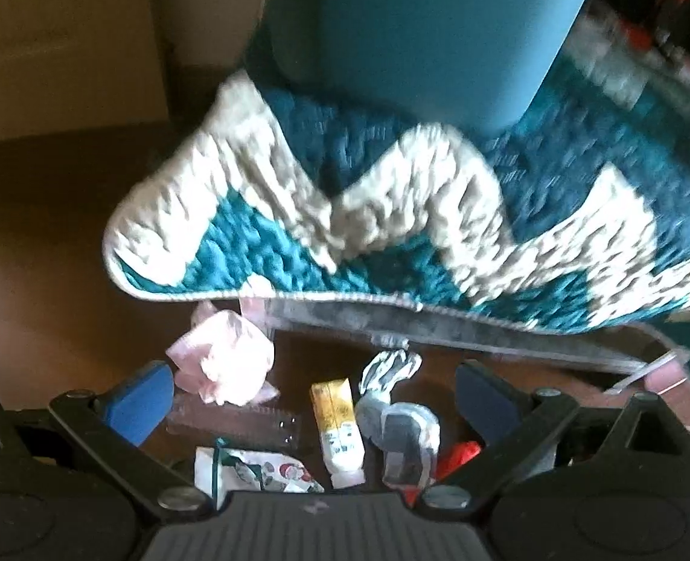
shallower of the surface at x=209, y=29 and the surface at x=639, y=316: The surface at x=639, y=316
proximity winner the surface at x=427, y=534 vs the surface at x=345, y=384: The surface at x=427, y=534
direct distance the surface at x=345, y=384–the surface at x=427, y=534: 50.2 centimetres
the surface at x=117, y=163 vs the surface at x=323, y=395 depth delta: 20.2 centimetres
the surface at x=98, y=335 depth (from camera): 57.7 centimetres
distance between the surface at x=209, y=29 and the surface at x=117, y=163: 30.5 centimetres
